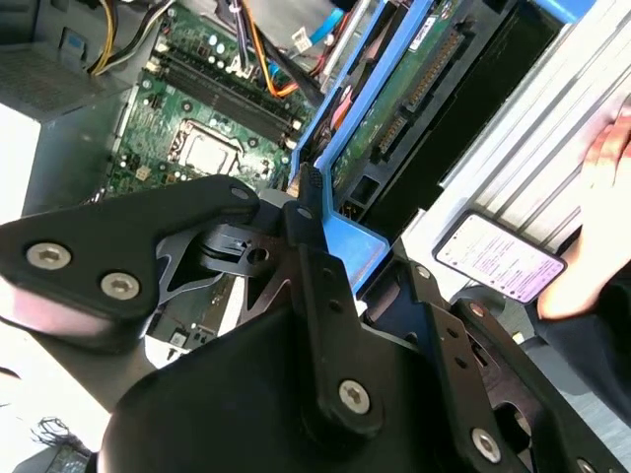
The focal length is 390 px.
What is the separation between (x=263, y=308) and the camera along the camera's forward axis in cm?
9.7

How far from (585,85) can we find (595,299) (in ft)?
1.02

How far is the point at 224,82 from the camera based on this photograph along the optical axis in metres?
0.38

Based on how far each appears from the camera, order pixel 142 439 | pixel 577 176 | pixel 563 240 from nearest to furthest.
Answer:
pixel 142 439
pixel 577 176
pixel 563 240

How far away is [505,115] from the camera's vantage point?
1.353ft

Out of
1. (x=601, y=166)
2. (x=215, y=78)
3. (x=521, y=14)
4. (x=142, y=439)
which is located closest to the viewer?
(x=142, y=439)

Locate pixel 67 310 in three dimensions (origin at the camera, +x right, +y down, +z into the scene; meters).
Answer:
(-0.038, 0.012, 0.060)

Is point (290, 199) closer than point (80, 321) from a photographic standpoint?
No

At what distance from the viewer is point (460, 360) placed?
8.6cm

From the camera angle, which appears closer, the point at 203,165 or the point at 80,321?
the point at 80,321

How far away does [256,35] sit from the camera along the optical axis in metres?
0.32

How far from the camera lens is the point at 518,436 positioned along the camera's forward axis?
0.09m

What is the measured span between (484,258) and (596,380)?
25.4 cm

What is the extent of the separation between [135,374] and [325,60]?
1.019 ft

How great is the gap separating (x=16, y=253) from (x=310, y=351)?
5.1 centimetres

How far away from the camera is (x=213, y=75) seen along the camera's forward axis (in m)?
0.38

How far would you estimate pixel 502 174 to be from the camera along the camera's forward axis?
445mm

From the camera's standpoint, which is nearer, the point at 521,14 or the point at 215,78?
the point at 521,14

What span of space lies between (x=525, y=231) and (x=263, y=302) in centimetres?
47.0

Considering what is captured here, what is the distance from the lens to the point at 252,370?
0.07 m

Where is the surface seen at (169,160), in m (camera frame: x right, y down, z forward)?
(-0.158, -0.080, 0.423)

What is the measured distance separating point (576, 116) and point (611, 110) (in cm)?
3.5

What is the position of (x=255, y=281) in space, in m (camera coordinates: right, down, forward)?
(-0.017, 0.013, 0.111)
